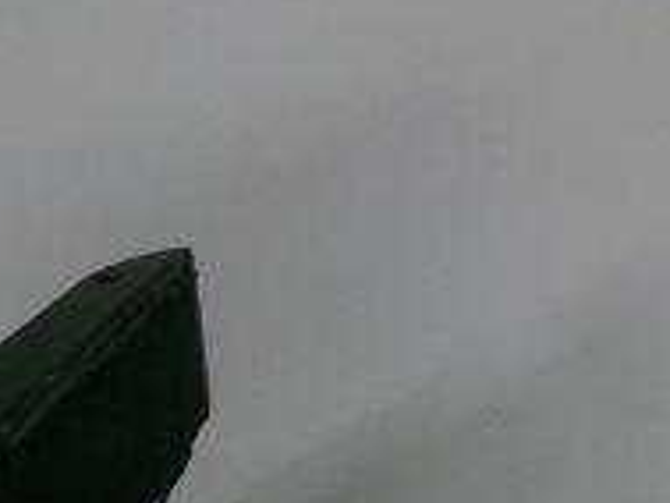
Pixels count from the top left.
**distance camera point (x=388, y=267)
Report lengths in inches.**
6.3in.

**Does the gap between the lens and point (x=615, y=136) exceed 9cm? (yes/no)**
Yes.

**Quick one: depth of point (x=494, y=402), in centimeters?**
14.2cm.

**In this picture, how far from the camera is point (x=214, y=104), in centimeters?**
18.9cm.

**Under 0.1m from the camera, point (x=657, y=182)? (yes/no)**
No.

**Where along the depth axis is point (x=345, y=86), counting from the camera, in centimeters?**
19.1cm.

